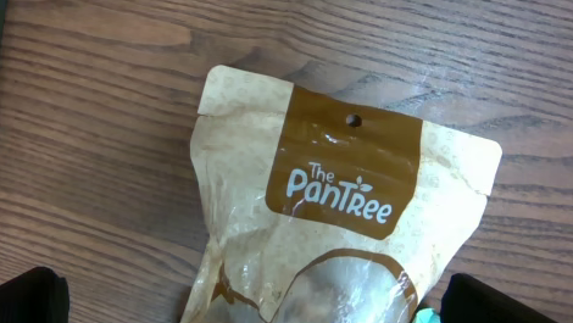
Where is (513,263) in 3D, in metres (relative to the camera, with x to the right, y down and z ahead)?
(0.121, 0.055, 0.223)

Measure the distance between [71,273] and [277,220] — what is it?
147 mm

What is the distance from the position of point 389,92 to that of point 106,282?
7.89 inches

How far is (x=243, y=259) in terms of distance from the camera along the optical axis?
0.614 ft

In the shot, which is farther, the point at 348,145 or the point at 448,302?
the point at 348,145

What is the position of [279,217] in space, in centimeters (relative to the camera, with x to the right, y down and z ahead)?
(-0.4, 2.6, 18.4)

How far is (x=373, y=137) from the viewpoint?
7.82 inches

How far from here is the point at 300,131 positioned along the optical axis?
0.628ft

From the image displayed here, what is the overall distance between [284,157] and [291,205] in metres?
0.02

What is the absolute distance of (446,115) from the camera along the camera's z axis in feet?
0.70

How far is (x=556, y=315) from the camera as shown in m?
0.23

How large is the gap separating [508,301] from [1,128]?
0.27 metres

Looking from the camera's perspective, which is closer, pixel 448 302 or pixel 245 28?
pixel 448 302

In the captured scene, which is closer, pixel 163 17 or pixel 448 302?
pixel 448 302

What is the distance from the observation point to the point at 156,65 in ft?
0.71

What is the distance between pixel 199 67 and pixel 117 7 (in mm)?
58

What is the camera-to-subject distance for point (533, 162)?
216 mm

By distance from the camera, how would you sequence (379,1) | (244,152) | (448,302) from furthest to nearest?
(379,1), (244,152), (448,302)

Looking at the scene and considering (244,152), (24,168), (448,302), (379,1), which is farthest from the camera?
(24,168)

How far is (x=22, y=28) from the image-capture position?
0.712 feet

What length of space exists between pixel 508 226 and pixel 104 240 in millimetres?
229

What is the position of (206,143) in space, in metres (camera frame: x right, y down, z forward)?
(-0.040, -0.009, 0.193)

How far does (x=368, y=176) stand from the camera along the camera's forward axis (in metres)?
0.19
